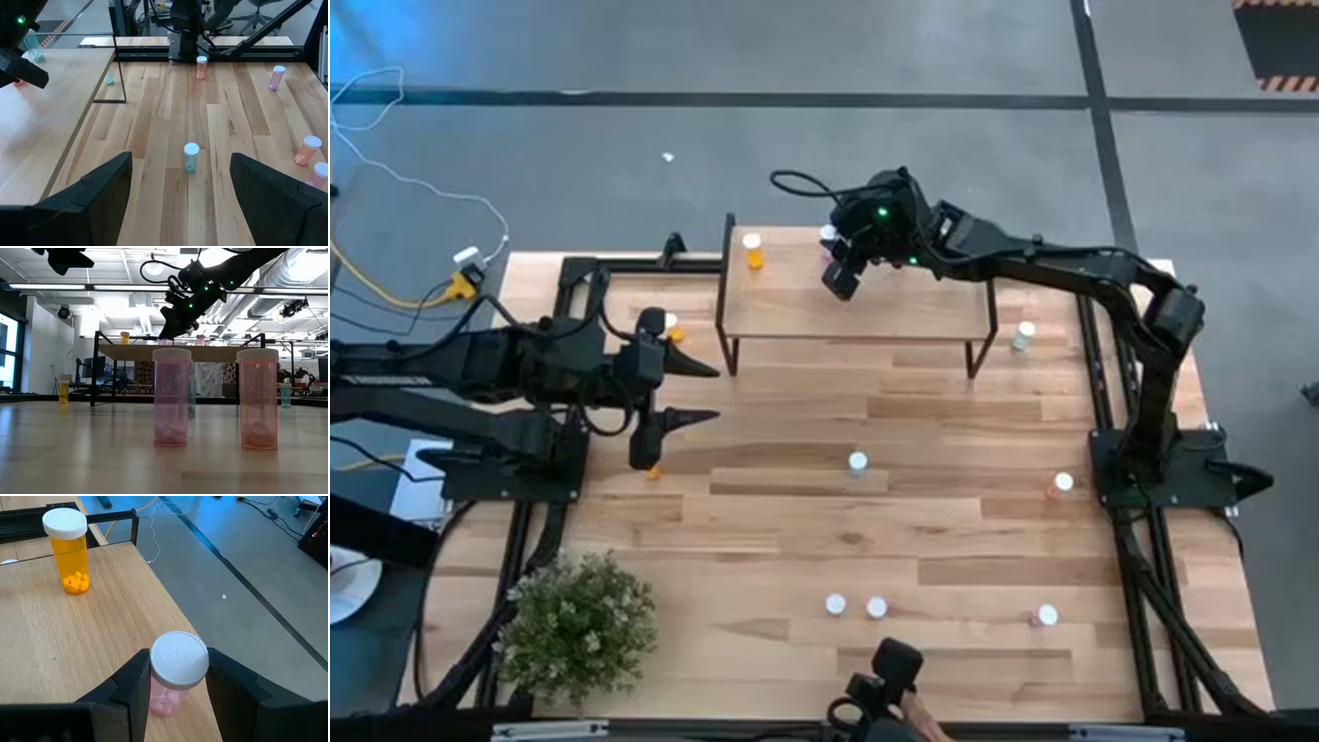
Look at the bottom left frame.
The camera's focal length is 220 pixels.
Is the distance from the camera to point (276,594) smaller than the distance from the camera to point (284,553)?
Yes
How far is point (284,553) away from the orange medicine bottle at (70,551), in m?
~2.42 m
Ranking point (216,594) and the orange medicine bottle at (70,551) by distance from the camera, which comes out farther?
Point (216,594)
Estimate how far from the lens point (249,694) is. Measure in m.
~0.06 m
How far into the scene is point (77,538), counting from the camera, in m?
~0.14 m
